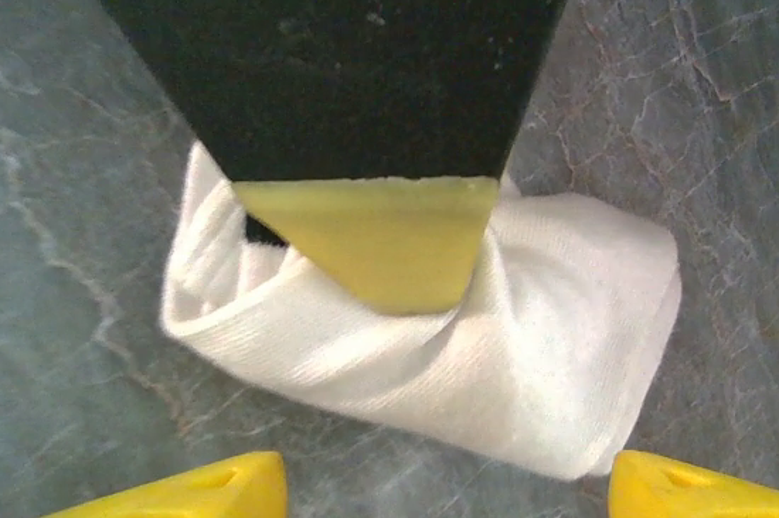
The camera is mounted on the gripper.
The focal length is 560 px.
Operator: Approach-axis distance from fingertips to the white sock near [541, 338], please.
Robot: 2.0 cm.
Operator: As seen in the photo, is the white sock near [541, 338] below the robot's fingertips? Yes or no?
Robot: No.
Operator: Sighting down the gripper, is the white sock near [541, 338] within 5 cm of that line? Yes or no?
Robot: Yes.
